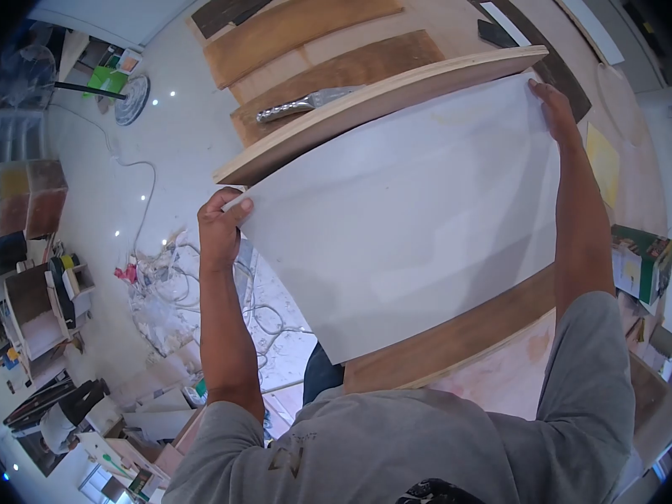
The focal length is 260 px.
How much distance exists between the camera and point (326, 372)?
62.6 cm

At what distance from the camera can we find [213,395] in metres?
0.331

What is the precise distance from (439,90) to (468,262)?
0.317m

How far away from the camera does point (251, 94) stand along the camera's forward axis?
0.436 m

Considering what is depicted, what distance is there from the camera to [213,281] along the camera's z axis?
360 mm

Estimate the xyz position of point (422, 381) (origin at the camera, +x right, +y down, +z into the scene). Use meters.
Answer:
(0.137, 0.204, 0.356)

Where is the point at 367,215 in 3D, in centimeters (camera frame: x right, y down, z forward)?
(5.5, -6.3, 44.4)

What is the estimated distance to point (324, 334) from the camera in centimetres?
50.5

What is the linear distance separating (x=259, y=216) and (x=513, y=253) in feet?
1.601

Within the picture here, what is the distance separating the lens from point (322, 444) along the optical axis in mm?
224

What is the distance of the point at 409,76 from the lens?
0.879ft

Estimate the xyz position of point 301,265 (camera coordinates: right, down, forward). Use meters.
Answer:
(-0.064, 0.024, 0.474)

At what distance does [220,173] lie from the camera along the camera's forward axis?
0.320 metres

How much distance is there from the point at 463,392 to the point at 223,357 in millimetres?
579

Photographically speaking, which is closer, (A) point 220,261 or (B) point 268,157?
(B) point 268,157

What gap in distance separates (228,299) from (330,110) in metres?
0.310

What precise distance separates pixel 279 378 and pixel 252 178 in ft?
4.835

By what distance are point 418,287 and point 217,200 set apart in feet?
1.258

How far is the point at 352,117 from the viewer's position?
0.338 m
